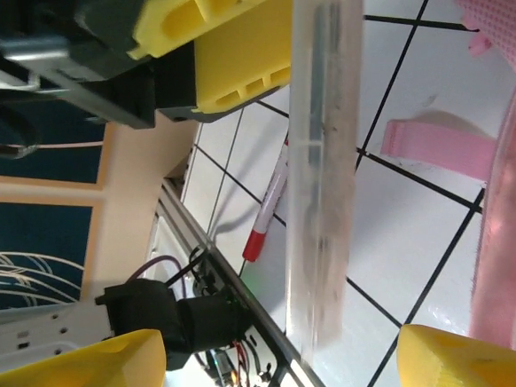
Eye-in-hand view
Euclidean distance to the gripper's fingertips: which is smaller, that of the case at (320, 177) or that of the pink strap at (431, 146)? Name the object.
The case
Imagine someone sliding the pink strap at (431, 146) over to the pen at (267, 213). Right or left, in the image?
Left
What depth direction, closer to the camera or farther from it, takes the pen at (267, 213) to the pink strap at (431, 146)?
Closer
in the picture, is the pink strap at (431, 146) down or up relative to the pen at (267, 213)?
Up
